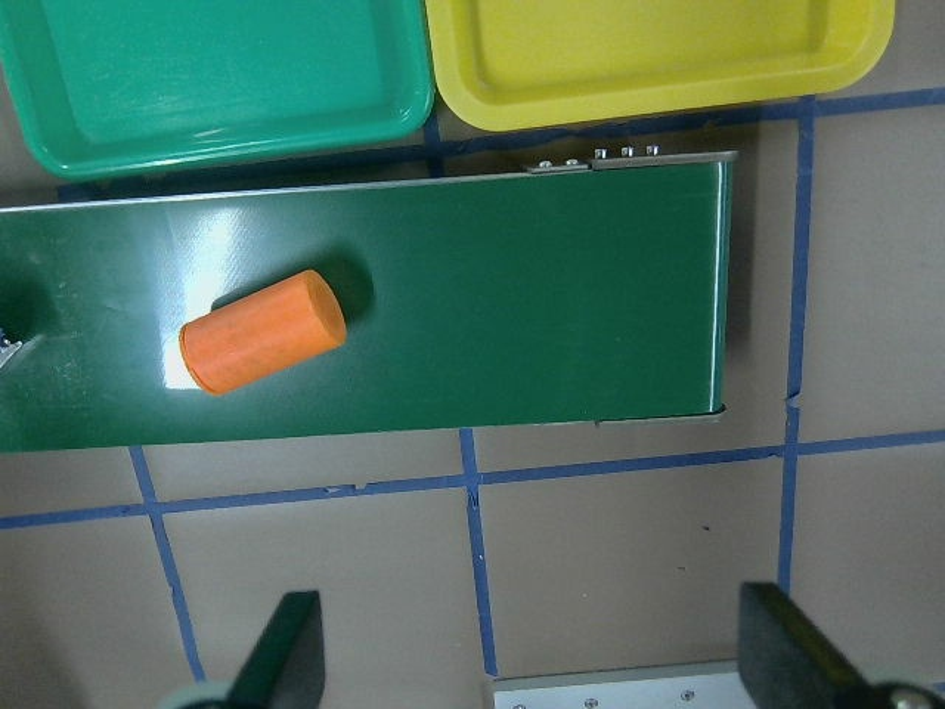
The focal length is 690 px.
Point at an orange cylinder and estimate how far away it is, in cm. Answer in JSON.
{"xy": [290, 321], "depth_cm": 37.5}
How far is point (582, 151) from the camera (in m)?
0.441
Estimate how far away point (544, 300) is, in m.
0.400
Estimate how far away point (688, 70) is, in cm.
42.3
